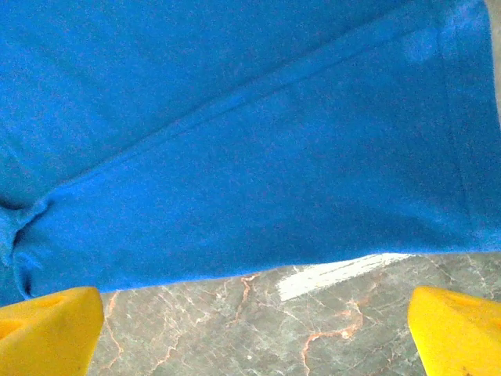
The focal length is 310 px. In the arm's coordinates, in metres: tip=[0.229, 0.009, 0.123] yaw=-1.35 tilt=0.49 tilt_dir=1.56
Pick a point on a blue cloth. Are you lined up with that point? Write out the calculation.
Blue cloth: at (186, 140)
Where the gripper would land: (335, 191)
Error right in the picture: about -0.106 m
Error up in the picture: about 0.021 m
Picture right, in the arm's axes = (cos(yaw), sin(yaw)) = (cos(-1.35), sin(-1.35)) = (0.219, -0.976)
Picture up, in the arm's axes = (-sin(yaw), cos(yaw)) = (0.976, 0.219)
Move = error right * picture right + error up * picture up = -0.106 * (0.219, -0.976) + 0.021 * (0.976, 0.219) = (-0.003, 0.108) m
New position = tip + move = (0.229, 0.009) + (-0.003, 0.108) = (0.226, 0.117) m
Length of the move = sqrt((-0.003)^2 + 0.108^2) = 0.108 m
Lined up (within 0.02 m)? 0.108 >= 0.02, so no
